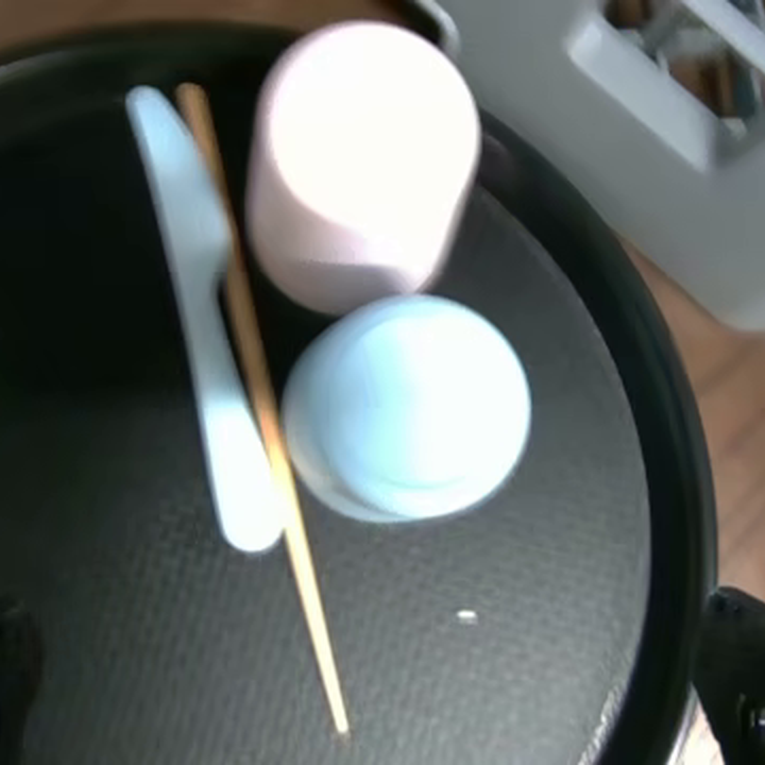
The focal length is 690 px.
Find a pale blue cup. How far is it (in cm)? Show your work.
Pixel: (409, 406)
Opposite edges: (390, 298), (422, 519)
Size in the image = √((422 − 390)² + (519 − 298)²) = 223 px
True size ≈ 5.7 cm
Distance from the camera = focal length × true size ÷ size in the image = 690 × 5.7 ÷ 223 = 17.6 cm
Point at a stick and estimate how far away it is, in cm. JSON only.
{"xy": [190, 96], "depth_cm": 25.4}
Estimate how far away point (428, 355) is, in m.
0.175
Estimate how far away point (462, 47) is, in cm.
24.7
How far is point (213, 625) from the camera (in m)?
0.242
